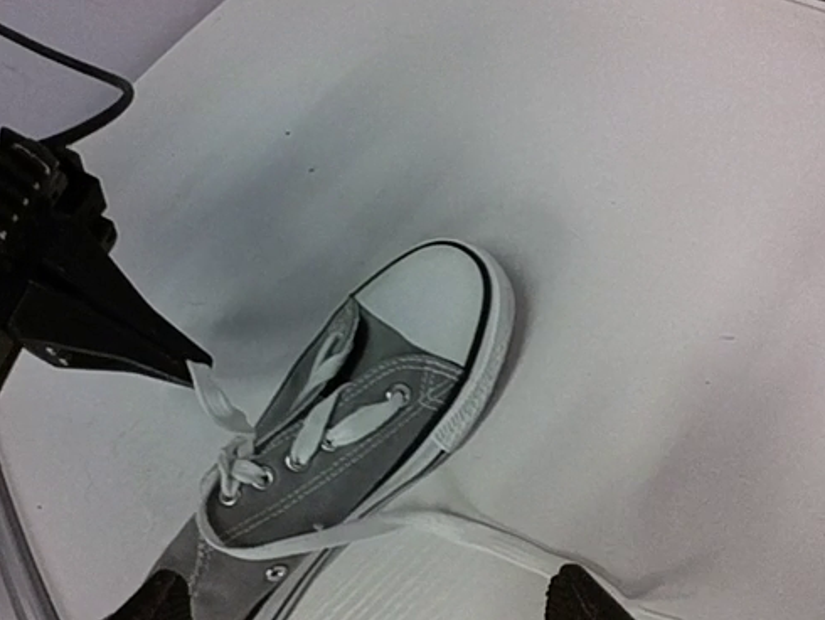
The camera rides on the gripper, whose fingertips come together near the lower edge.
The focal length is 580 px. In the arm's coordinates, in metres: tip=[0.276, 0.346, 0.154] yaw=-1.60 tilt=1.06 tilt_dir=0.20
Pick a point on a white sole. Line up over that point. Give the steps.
White sole: pixel (470, 405)
Going straight down, the gripper lands at: (513, 607)
Gap right in the picture ≈ -0.009 m
Gap up in the picture ≈ 0.086 m
Picture right, in the arm's axes = (cos(yaw), sin(yaw)) = (cos(-1.60), sin(-1.60)) = (-0.029, -1.000)
Picture up, in the arm's axes = (-sin(yaw), cos(yaw)) = (1.000, -0.029)
Move = gap right · picture right + gap up · picture up = -0.009 · (-0.029, -1.000) + 0.086 · (1.000, -0.029) = (0.086, 0.007) m
Target = tip + move = (0.276, 0.346) + (0.086, 0.007) = (0.362, 0.353) m
Distance to move = √(0.086² + 0.007²) = 0.086 m
Lined up already (within 0.02 m)? 0.086 ≥ 0.02, so no
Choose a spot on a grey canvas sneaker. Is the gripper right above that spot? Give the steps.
Grey canvas sneaker: pixel (391, 386)
Going straight down, the gripper lands at: (513, 607)
Gap right in the picture ≈ -0.035 m
Gap up in the picture ≈ 0.089 m
Picture right, in the arm's axes = (cos(yaw), sin(yaw)) = (cos(-1.60), sin(-1.60)) = (-0.029, -1.000)
Picture up, in the arm's axes = (-sin(yaw), cos(yaw)) = (1.000, -0.029)
Move = gap right · picture right + gap up · picture up = -0.035 · (-0.029, -1.000) + 0.089 · (1.000, -0.029) = (0.090, 0.032) m
Target = tip + move = (0.276, 0.346) + (0.090, 0.032) = (0.366, 0.378) m
Distance to move = √(0.090² + 0.032²) = 0.096 m
Lined up (within 0.02 m)? 0.096 ≥ 0.02, so no
